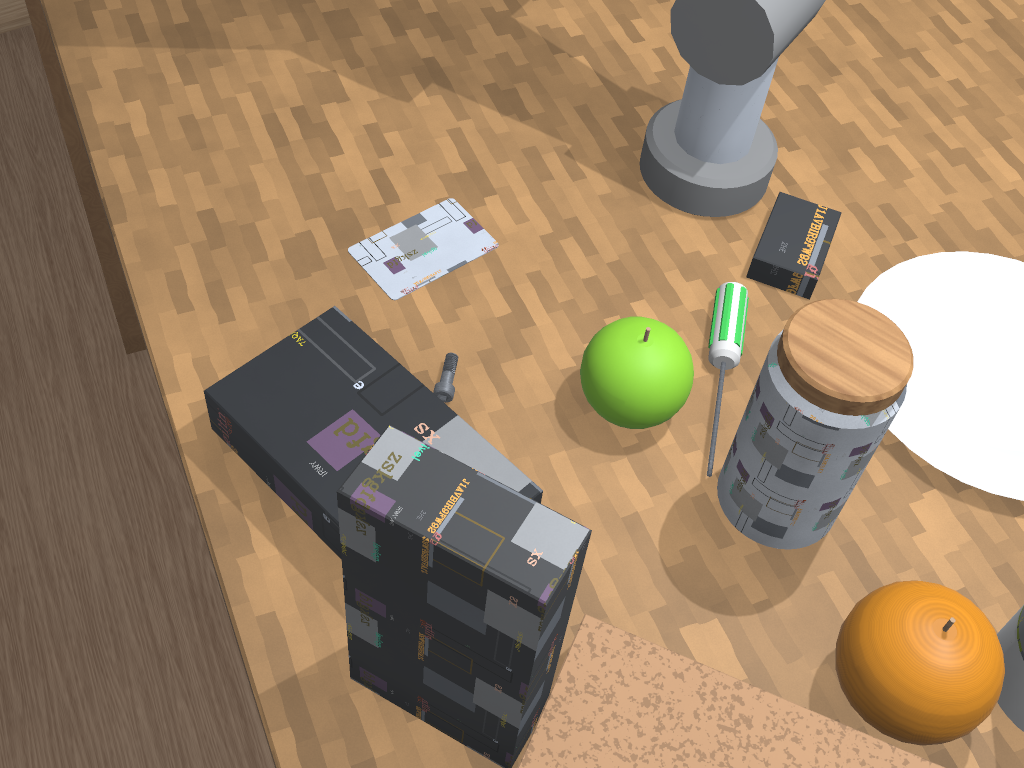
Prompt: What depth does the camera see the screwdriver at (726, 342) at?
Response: Roughly 741 millimeters

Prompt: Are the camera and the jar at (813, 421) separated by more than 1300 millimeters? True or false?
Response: False

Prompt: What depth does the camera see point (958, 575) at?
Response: Roughly 678 millimeters

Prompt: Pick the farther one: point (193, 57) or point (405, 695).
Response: Point (193, 57)

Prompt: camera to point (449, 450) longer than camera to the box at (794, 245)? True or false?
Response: False

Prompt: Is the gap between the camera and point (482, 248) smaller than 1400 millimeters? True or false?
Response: True

